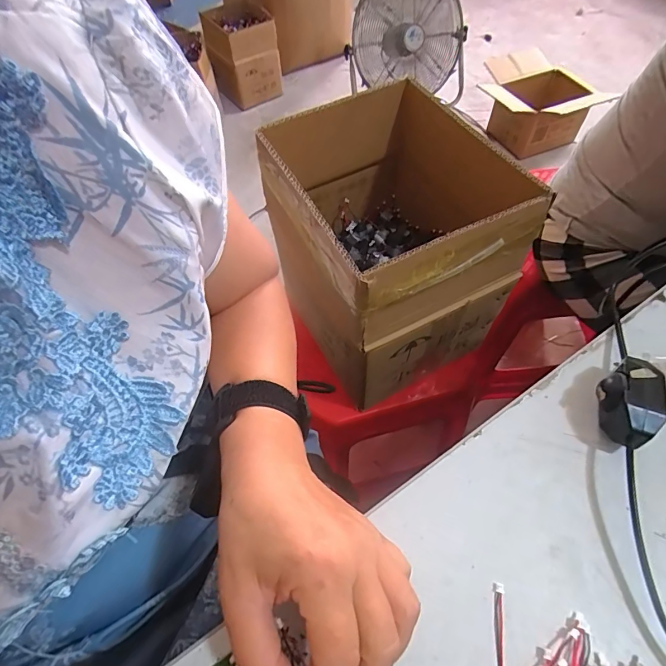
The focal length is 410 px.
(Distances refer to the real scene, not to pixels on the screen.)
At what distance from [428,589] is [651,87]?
1.928 feet

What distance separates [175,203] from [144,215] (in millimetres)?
17

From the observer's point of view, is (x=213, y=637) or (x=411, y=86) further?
(x=411, y=86)

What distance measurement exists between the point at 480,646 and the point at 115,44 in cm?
33.0

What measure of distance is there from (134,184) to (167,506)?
0.857 feet

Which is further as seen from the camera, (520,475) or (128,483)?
(520,475)

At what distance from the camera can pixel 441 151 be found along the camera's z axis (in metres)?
0.539

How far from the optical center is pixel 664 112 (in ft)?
1.494

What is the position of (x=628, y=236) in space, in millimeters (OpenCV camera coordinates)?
(388, -127, 540)

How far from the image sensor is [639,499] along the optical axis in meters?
0.251

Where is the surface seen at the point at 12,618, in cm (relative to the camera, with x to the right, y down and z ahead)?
(-14.4, 12.9, 18.5)

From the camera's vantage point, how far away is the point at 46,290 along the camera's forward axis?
17.2 cm

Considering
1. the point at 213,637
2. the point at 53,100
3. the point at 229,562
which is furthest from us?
the point at 213,637

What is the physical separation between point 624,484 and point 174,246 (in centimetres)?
29.7

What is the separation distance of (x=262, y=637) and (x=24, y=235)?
0.201 m

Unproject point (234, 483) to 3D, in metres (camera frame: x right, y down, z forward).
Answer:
(-0.053, 0.081, 0.220)

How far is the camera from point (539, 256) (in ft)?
2.164

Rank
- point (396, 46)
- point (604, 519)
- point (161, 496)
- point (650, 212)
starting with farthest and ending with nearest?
point (396, 46)
point (650, 212)
point (161, 496)
point (604, 519)

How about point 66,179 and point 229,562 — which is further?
point 229,562

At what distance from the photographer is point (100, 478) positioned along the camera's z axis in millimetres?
203

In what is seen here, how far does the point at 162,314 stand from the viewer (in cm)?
21.1

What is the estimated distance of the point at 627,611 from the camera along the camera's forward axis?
0.223 meters

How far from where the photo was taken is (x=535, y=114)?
1.510 m
